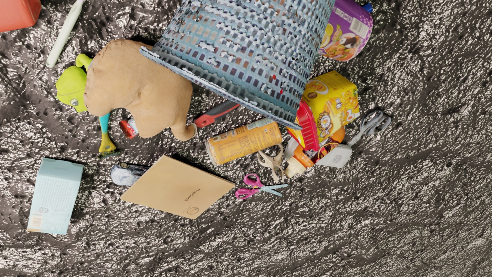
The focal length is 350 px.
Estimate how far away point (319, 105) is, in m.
0.600
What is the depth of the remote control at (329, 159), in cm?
78.3
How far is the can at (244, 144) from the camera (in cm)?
70.2
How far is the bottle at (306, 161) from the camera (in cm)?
72.2
